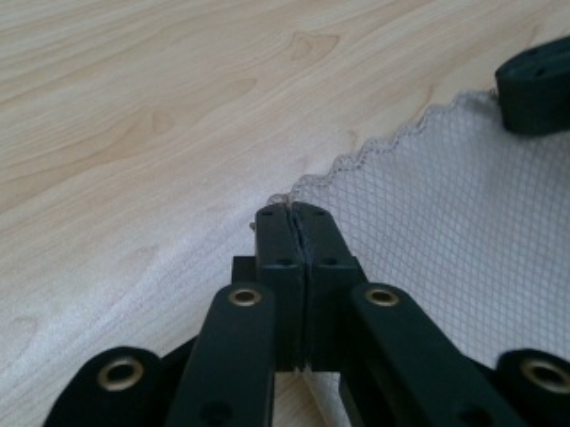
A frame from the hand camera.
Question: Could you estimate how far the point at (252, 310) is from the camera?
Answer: around 0.069 m

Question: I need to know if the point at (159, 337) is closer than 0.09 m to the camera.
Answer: nope

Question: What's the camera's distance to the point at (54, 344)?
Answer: around 0.133 m

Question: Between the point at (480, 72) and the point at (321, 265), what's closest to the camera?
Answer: the point at (321, 265)

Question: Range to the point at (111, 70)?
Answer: around 0.201 m

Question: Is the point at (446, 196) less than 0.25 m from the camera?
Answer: yep

